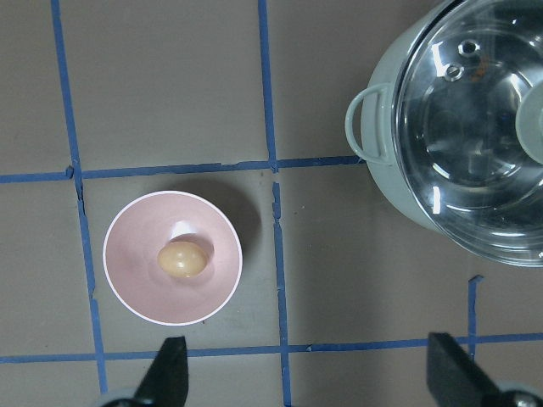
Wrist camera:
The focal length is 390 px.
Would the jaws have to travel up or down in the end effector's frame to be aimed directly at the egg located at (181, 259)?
Shift down.
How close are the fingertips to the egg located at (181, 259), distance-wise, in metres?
Looks like 0.307 m.
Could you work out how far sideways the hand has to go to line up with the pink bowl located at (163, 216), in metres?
My estimate is 0.146 m left.
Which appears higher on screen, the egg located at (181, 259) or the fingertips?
In the picture, the egg located at (181, 259) appears higher than the fingertips.
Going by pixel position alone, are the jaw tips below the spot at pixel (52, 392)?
No.
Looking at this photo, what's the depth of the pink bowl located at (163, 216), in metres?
0.468 m.
